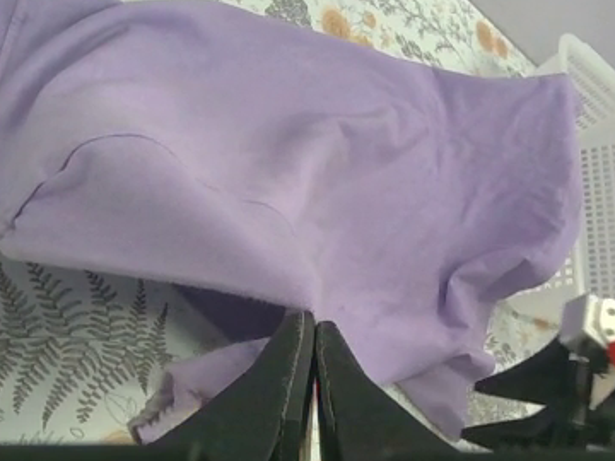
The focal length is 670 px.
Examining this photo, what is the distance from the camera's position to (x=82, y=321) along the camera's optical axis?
401mm

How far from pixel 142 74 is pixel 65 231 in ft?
0.50

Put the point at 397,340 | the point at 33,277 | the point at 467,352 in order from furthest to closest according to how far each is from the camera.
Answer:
the point at 467,352, the point at 397,340, the point at 33,277

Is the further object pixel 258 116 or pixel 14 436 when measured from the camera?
pixel 258 116

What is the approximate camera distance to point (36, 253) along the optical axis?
0.32 meters

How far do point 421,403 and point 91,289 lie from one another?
332 mm

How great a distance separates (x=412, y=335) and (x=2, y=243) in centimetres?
36.6

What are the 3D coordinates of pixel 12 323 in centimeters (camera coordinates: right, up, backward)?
(-16.4, -5.2, -37.2)

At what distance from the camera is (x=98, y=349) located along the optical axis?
404mm

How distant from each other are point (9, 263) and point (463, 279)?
15.71 inches

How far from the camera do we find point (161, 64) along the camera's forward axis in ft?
1.47

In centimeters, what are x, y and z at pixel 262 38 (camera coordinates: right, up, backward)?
(-3.4, 14.5, -51.4)

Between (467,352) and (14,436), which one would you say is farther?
(467,352)

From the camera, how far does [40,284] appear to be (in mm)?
388

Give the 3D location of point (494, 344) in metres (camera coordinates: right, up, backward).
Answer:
(0.204, -0.124, -0.722)

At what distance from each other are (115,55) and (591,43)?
73.6cm

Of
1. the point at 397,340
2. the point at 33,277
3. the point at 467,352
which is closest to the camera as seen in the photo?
the point at 33,277

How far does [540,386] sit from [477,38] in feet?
1.48

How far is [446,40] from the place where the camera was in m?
0.77

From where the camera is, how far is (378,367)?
55.9cm

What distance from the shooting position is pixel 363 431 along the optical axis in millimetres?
84

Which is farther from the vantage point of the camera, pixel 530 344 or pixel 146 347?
pixel 530 344

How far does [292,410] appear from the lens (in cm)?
9.3
